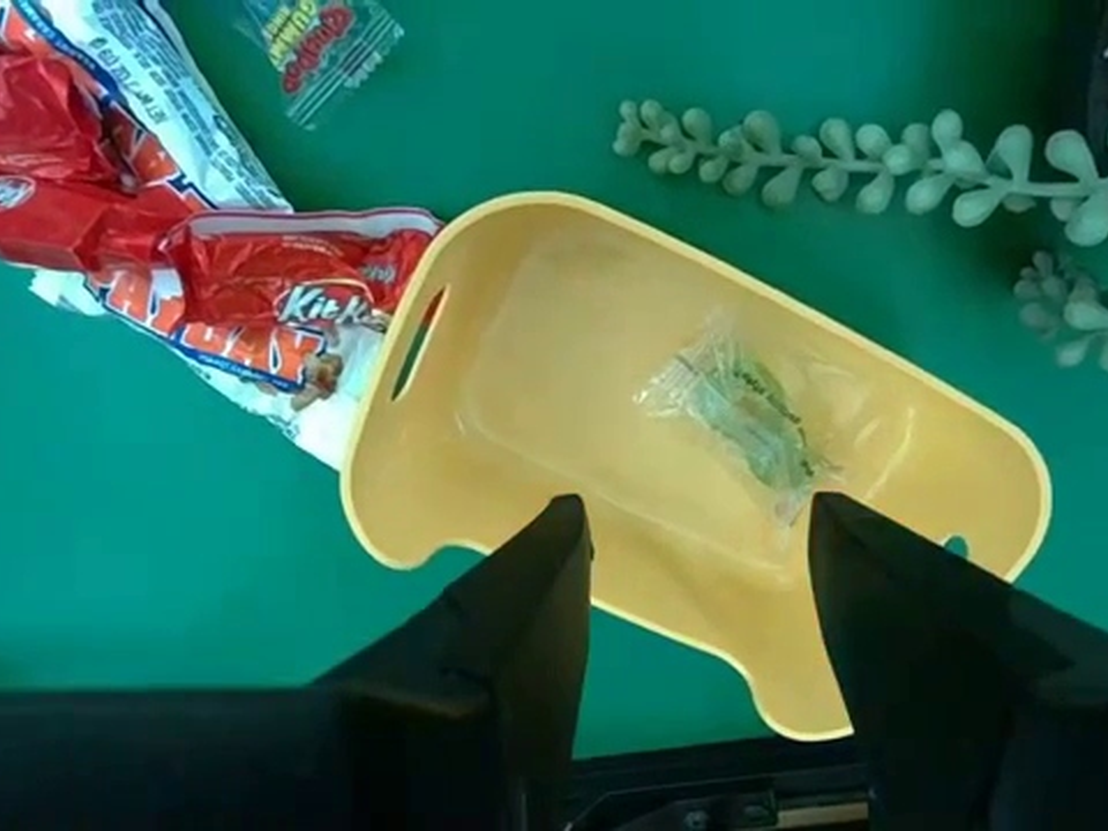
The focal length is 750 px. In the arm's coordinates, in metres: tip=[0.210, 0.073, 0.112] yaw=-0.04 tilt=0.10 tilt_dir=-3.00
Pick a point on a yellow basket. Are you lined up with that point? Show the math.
Yellow basket: pixel (492, 303)
Going straight down, the gripper lands at: (702, 331)
Error right in the picture ≈ -0.059 m
Error up in the picture ≈ 0.008 m
Picture right, in the arm's axes = (cos(yaw), sin(yaw)) = (cos(-0.04), sin(-0.04)) = (0.999, -0.040)
Picture up, in the arm's axes = (-sin(yaw), cos(yaw)) = (0.040, 0.999)
Move = error right × picture right + error up × picture up = -0.059 × (0.999, -0.040) + 0.008 × (0.040, 0.999) = (-0.059, 0.010) m
Goal = tip + move = (0.210, 0.073) + (-0.059, 0.010) = (0.151, 0.083) m
Length of the move = √((-0.059)² + 0.010²) = 0.060 m
Lined up (within 0.02 m)? 0.060 ≥ 0.02, so no
